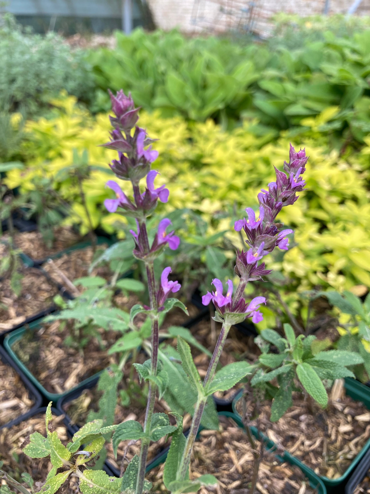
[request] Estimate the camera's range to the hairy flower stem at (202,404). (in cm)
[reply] About 25.9 cm.
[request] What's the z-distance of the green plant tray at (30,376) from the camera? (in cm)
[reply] Roughly 43.0 cm.
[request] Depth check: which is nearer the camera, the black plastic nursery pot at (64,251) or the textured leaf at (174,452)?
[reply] the textured leaf
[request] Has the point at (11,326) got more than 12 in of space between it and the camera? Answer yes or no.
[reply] Yes
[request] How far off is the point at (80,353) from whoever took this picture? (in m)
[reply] Maybe 0.466 m.
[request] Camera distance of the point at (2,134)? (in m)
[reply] Depth: 0.733 m.
